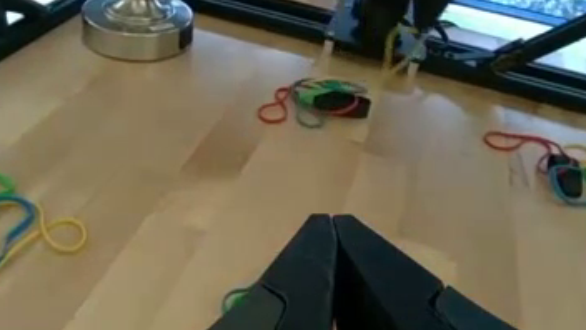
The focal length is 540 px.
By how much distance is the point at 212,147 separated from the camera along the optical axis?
491 mm

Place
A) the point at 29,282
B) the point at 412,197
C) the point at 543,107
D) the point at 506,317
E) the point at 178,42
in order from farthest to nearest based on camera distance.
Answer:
the point at 543,107 > the point at 178,42 > the point at 412,197 > the point at 506,317 > the point at 29,282

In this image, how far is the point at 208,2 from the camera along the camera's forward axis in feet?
2.32

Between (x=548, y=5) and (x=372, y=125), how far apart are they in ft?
10.65

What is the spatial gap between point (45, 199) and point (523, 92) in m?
0.55

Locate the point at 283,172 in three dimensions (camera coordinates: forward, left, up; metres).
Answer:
(0.480, 0.009, -0.006)

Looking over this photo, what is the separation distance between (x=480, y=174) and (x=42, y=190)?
0.39m

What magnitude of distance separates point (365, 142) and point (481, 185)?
11.5 centimetres

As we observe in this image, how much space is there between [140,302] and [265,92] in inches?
11.54

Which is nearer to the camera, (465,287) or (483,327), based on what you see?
(483,327)

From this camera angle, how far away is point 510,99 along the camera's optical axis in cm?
65.9

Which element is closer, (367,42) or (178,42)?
(178,42)

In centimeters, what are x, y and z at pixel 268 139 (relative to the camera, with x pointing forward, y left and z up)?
(51.5, 2.4, 2.5)

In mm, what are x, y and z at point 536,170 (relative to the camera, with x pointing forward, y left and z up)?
(545, -241, -5)

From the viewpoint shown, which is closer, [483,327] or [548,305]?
[483,327]

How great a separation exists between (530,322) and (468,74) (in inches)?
14.07

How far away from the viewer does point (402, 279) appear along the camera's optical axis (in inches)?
3.04

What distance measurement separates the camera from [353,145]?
0.53 metres

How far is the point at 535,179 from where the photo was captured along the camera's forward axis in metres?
0.53

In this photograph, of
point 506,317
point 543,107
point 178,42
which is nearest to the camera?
point 506,317

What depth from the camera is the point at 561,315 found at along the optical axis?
15.90 inches

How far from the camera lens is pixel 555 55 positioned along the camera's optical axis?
0.73 metres

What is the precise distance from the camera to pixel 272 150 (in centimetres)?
50.1
